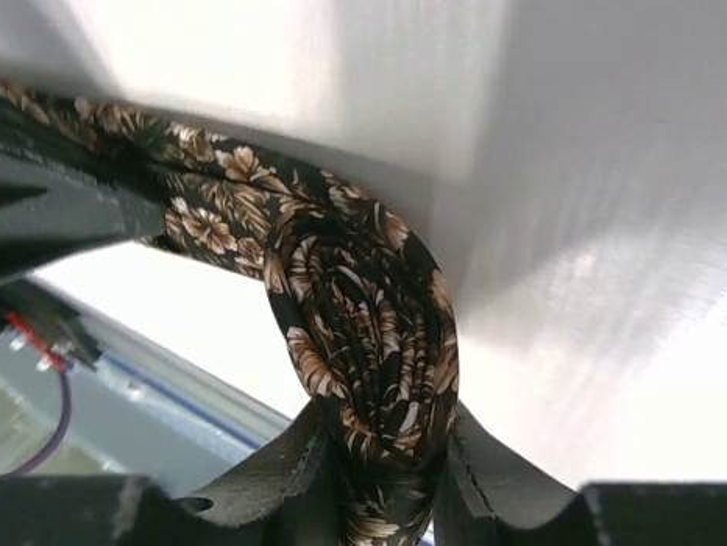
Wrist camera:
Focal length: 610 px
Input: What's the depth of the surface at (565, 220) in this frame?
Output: 0.141 m.
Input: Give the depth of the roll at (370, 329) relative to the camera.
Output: 0.129 m.
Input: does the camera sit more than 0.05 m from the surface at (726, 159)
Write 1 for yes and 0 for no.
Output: 1
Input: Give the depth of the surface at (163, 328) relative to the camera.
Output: 0.350 m.
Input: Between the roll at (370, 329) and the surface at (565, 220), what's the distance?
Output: 0.053 m.
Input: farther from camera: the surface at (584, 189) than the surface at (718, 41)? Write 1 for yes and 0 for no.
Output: 1
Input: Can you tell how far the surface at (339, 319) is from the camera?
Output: 0.131 m.
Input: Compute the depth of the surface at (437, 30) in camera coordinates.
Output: 0.126 m.
